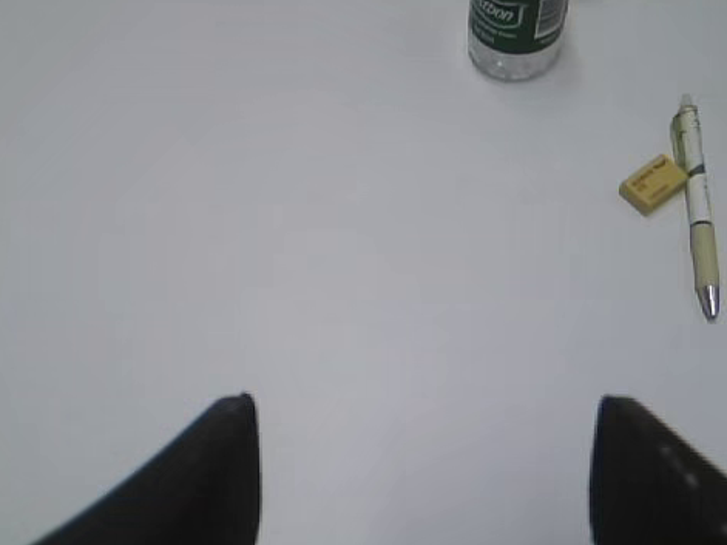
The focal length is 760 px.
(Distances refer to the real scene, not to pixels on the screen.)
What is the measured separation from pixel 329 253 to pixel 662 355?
0.593 feet

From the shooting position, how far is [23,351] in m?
0.40

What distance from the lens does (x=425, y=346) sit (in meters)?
0.39

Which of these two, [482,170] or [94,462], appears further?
[482,170]

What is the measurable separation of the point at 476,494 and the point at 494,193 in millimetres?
168

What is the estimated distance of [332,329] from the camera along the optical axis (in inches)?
15.51

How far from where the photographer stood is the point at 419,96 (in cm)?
46.7

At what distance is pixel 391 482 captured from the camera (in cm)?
35.4

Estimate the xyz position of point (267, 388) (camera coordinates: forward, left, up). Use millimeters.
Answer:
(381, 47, -57)

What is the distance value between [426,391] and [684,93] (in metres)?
0.25

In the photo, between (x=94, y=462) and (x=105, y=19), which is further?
(x=105, y=19)

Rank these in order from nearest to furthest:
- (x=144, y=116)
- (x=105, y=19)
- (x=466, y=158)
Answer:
(x=466, y=158) → (x=144, y=116) → (x=105, y=19)

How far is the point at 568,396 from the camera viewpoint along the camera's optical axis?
0.37 meters

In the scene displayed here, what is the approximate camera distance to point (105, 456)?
37.1 cm

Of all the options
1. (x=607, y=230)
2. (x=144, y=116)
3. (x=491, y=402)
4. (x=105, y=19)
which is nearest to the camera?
(x=491, y=402)

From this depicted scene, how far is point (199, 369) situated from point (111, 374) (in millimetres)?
44

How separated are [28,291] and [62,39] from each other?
0.19 metres

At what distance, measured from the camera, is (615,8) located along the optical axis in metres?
0.49

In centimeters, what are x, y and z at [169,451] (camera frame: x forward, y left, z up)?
(10.1, 2.5, -2.3)

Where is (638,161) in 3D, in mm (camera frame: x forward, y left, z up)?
(431, -159, 64)

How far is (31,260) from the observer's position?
429mm

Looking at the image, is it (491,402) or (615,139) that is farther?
(615,139)

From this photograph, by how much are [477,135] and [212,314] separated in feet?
0.61
